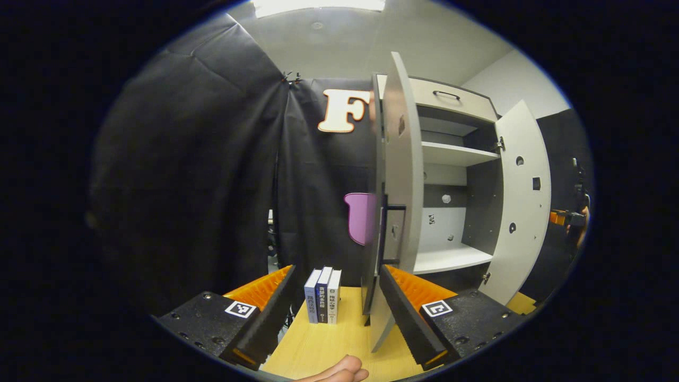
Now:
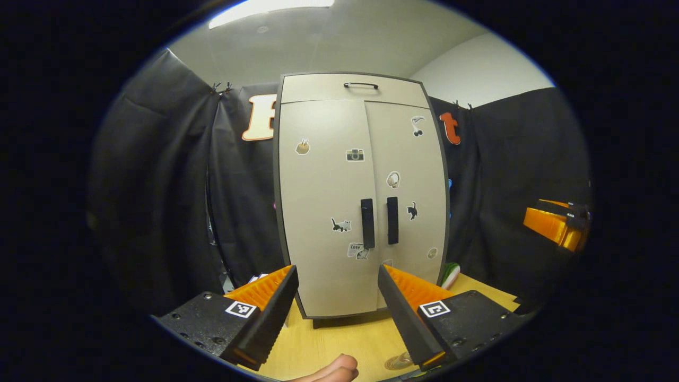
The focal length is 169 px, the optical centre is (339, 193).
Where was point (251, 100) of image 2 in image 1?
[326, 92]
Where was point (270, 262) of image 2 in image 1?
[328, 255]
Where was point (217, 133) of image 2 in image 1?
[289, 120]
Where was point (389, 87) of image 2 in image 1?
[467, 99]
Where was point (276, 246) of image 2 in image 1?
[338, 240]
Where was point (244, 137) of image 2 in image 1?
[320, 127]
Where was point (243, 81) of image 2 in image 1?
[311, 75]
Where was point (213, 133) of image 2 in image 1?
[285, 120]
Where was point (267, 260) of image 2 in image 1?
[325, 253]
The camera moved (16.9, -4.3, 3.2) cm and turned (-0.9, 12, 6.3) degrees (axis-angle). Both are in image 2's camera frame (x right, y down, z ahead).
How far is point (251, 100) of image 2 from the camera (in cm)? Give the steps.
In image 1: (326, 92)
Lens distortion: too large to triangulate
Estimated depth ~ 67.7 cm
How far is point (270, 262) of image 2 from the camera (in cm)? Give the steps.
In image 1: (328, 255)
Lens distortion: too large to triangulate
Estimated depth ~ 75.3 cm
